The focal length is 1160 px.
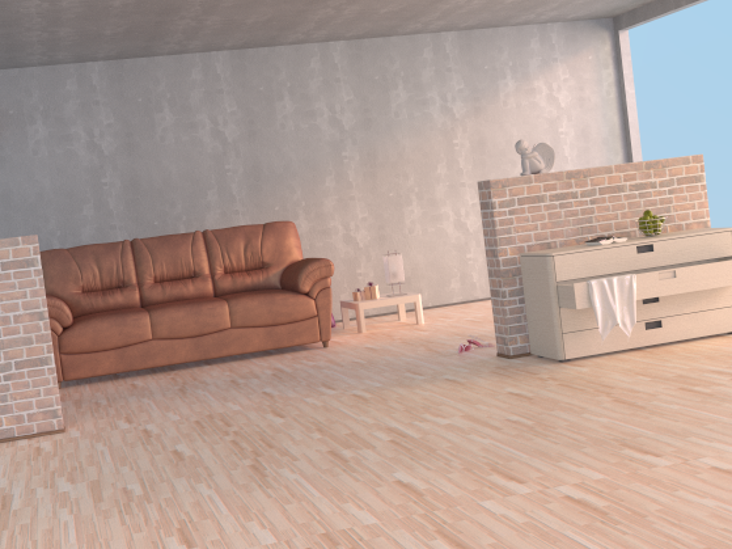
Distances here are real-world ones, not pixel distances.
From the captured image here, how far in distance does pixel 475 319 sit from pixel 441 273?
55.6 inches

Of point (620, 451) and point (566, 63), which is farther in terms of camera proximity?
point (566, 63)

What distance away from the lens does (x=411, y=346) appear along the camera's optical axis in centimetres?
797

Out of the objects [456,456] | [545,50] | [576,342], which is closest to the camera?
[456,456]

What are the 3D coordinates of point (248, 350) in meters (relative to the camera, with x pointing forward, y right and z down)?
(8.35, -0.85, 0.55)

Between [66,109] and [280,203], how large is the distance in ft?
6.48

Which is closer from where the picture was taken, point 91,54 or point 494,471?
point 494,471

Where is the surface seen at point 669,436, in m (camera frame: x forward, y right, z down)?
(4.35, 1.13, 0.61)

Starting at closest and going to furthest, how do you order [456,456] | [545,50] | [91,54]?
1. [456,456]
2. [91,54]
3. [545,50]

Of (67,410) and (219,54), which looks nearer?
(67,410)

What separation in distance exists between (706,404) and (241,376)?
346 centimetres

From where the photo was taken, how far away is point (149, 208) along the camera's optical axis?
388 inches

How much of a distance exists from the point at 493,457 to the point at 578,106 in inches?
278

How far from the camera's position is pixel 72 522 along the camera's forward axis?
13.7 feet

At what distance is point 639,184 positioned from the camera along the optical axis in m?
7.03

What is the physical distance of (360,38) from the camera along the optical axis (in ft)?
33.7

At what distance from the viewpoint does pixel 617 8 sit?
34.1 ft

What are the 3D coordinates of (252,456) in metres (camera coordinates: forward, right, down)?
(4.93, -0.48, 0.77)

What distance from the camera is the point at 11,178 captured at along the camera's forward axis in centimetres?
955

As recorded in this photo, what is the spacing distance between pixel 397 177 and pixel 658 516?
23.8 feet

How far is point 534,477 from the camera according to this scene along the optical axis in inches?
157

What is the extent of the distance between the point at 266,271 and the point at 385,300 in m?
0.99

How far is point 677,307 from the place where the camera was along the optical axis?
6605 mm
